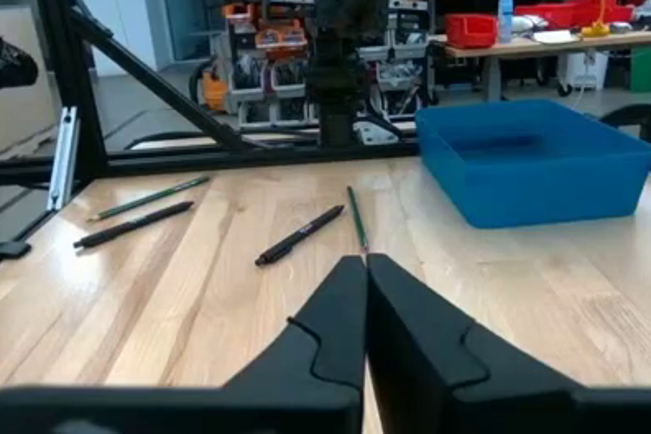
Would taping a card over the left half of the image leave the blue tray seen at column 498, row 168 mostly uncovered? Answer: Yes
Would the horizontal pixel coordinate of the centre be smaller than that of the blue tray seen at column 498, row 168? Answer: Yes
